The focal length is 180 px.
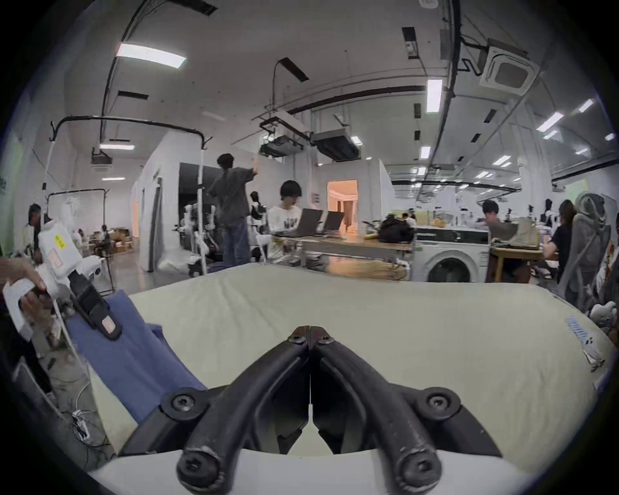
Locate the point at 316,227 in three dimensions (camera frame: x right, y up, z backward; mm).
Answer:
(59, 176, -1536)

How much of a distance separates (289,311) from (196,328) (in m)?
0.304

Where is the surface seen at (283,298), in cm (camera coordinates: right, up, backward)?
(-10.2, -19.9, -69.2)

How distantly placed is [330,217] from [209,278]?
1.068 m

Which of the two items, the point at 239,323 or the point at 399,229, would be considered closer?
the point at 239,323

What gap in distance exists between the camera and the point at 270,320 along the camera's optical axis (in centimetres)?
52.6

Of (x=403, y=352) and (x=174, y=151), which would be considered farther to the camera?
(x=174, y=151)

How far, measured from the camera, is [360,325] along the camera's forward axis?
492 millimetres

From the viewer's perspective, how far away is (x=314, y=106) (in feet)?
11.604

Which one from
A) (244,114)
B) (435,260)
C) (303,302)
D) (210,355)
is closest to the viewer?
(210,355)

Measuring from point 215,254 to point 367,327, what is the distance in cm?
282.8

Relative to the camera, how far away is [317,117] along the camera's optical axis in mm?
5536

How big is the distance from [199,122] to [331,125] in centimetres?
458.1

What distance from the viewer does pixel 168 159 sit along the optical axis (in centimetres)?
298.2

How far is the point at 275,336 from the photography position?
43.9 cm

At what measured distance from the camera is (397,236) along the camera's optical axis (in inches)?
44.51

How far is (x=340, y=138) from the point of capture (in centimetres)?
465.1

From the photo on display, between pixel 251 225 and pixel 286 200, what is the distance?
216.6 cm

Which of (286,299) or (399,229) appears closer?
(286,299)

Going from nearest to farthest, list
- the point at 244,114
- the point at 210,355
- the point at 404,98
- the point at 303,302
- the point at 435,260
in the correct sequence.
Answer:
the point at 210,355, the point at 303,302, the point at 435,260, the point at 404,98, the point at 244,114

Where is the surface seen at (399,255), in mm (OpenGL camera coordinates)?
(582, -51, -1097)

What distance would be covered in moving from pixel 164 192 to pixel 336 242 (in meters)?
3.881

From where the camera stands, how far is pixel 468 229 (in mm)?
959
